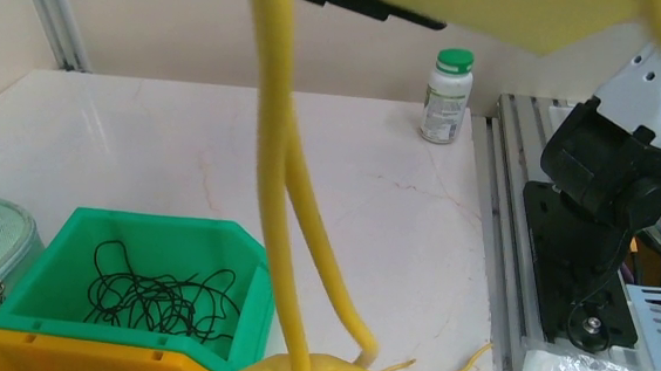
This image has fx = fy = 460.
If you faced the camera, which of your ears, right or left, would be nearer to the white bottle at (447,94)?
Left
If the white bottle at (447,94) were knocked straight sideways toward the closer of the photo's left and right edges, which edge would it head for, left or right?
Right
